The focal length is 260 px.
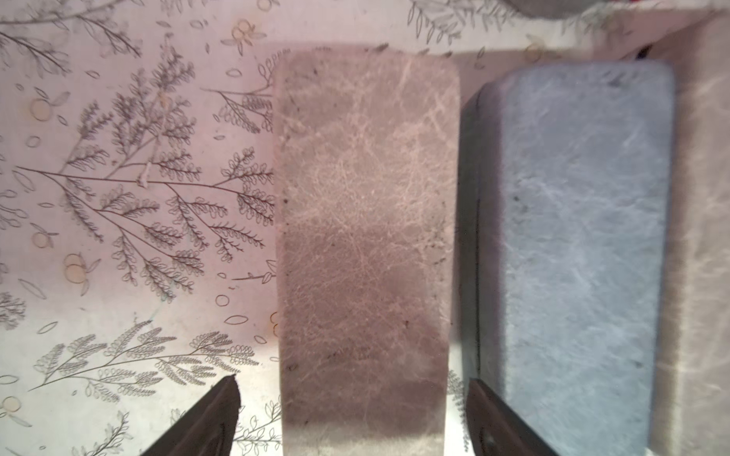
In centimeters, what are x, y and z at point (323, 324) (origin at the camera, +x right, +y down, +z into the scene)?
(-1.6, 3.4, 9.6)

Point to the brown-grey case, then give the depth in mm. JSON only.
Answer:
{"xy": [362, 239], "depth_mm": 95}

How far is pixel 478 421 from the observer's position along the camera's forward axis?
0.282 ft

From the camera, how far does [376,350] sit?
9.9 centimetres

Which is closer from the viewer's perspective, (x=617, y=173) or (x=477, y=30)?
(x=617, y=173)

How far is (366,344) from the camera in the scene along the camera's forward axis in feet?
0.32

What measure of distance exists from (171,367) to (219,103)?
122 millimetres

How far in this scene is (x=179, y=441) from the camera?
60 mm

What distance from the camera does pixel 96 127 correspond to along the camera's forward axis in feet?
0.38

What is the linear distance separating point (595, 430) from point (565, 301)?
5.4cm

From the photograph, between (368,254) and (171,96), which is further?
(171,96)

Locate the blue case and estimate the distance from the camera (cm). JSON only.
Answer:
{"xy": [583, 239], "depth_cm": 9.8}

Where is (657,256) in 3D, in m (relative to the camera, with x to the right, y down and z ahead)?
(0.109, 0.010, 0.100)

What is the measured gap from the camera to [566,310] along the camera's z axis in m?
0.10

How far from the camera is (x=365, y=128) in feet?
0.30

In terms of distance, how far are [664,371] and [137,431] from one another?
24.1 centimetres

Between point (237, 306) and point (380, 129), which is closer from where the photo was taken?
point (380, 129)

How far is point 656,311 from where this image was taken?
0.336 feet

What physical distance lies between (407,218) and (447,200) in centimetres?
1.6
